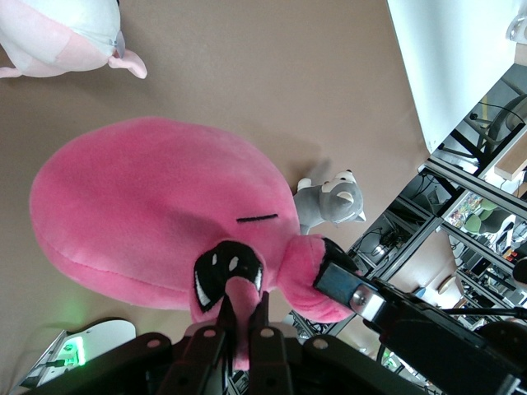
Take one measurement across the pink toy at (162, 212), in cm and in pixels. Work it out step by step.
Physical size ~ 20.6 cm
Edge pixels: (39, 173), (321, 263)
Size in pixels = sqrt((321 - 39)**2 + (263 - 173)**2) = 296 px
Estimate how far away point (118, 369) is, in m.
0.097
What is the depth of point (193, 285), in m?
0.170
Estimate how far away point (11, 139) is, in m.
0.439
